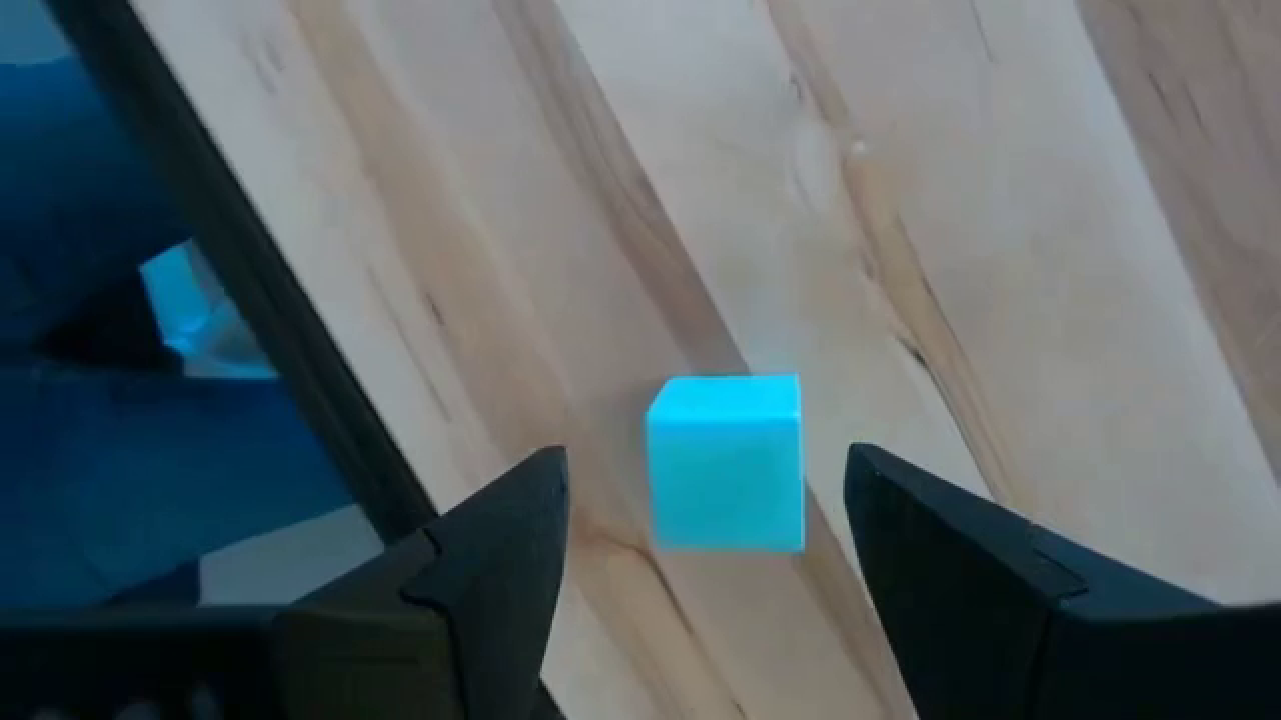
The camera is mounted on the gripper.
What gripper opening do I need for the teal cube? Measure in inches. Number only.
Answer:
1.2
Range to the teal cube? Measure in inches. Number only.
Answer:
5.0
